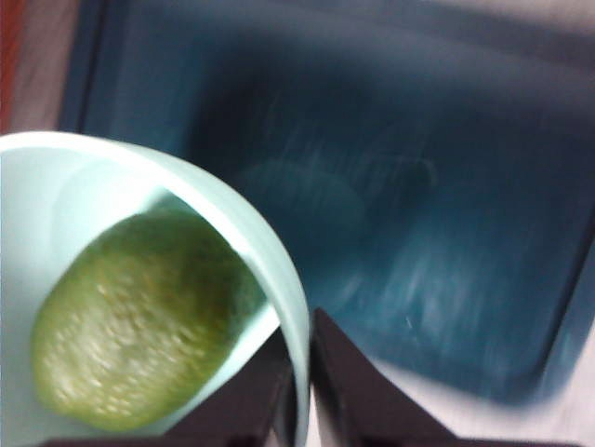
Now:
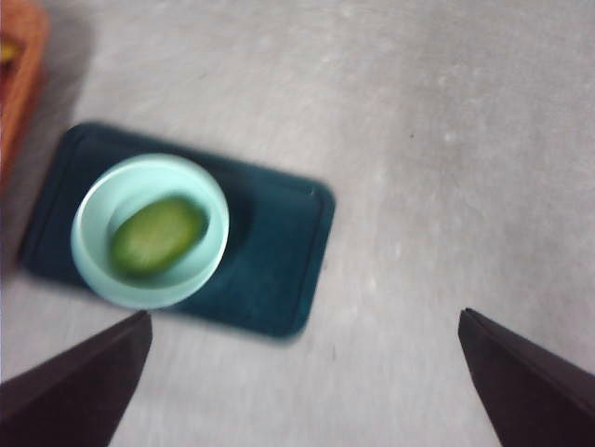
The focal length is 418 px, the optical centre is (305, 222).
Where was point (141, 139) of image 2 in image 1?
out of view
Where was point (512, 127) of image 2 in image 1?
out of view
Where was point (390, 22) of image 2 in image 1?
out of view
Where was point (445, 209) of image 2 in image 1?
out of view
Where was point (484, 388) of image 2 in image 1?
on the gripper
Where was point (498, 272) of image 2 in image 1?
out of view
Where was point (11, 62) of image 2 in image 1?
out of view
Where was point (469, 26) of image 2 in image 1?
out of view
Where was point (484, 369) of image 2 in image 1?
on the gripper
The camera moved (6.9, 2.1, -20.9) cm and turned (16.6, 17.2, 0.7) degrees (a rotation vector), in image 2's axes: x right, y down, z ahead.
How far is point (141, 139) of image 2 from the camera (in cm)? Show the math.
Match in image 1: out of view, so can't triangulate
Depth by eye ≈ 41.3 cm
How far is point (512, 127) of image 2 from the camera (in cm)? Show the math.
Match in image 1: out of view, so can't triangulate
Depth by eye ≈ 46.7 cm
